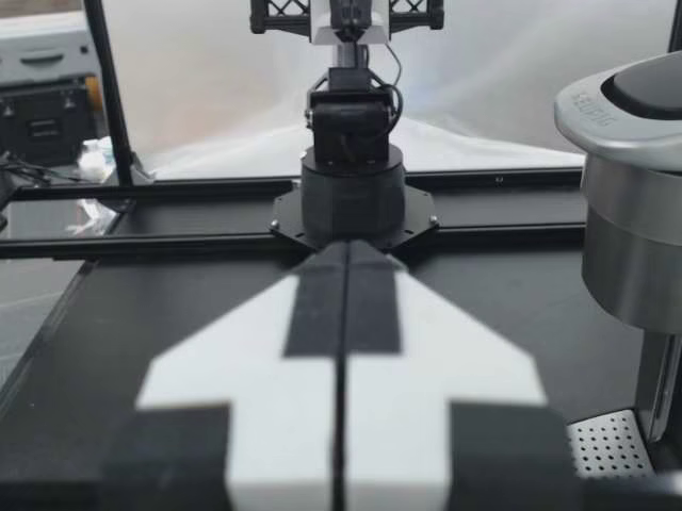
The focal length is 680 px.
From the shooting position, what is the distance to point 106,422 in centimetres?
54.7

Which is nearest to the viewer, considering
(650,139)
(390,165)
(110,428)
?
(650,139)

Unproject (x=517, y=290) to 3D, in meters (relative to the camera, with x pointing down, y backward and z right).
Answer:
(0.026, -0.709, 0.187)

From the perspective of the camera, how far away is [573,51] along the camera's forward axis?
0.952 m

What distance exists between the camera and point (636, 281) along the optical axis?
0.333 metres

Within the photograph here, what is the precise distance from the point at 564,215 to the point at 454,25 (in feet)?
1.078

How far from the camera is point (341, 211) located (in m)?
0.750

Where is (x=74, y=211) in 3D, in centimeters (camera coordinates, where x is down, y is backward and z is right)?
(-7.3, -91.5, -35.6)

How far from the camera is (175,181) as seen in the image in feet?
3.153

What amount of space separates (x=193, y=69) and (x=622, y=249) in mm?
755

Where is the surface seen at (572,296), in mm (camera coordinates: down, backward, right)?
(32, -696, 241)

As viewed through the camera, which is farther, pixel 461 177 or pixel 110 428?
pixel 461 177

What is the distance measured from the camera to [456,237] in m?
0.804

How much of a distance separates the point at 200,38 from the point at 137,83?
10.9 cm

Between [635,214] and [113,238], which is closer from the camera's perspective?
[635,214]

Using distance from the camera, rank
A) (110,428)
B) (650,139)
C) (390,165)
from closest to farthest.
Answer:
(650,139)
(110,428)
(390,165)

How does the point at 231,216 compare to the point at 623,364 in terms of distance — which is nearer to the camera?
the point at 623,364

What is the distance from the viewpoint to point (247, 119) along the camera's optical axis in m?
1.001

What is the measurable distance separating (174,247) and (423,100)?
0.462 m

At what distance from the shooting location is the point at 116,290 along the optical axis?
0.727m

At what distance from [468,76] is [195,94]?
0.399 meters

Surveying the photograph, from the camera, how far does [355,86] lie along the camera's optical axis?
70.3cm

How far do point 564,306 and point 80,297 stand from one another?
0.499 m
